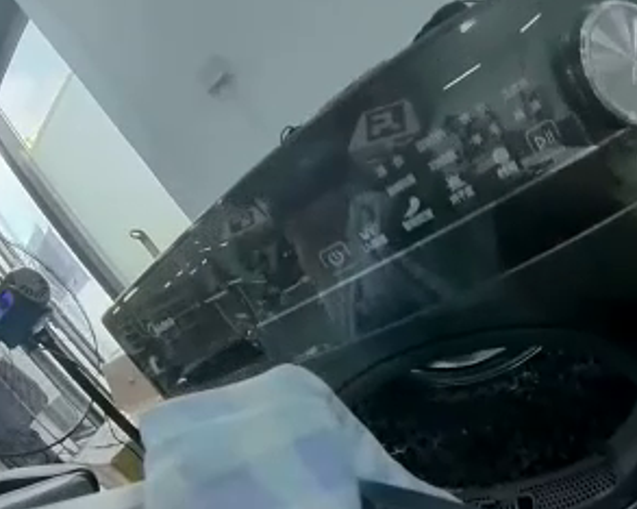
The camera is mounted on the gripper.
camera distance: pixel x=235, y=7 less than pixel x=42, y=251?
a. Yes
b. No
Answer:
a
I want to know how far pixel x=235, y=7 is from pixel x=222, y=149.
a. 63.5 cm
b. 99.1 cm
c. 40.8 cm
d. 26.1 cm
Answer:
c
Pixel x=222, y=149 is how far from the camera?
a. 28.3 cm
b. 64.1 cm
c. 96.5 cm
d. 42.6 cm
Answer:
c
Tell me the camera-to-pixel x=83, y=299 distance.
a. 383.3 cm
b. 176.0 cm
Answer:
b
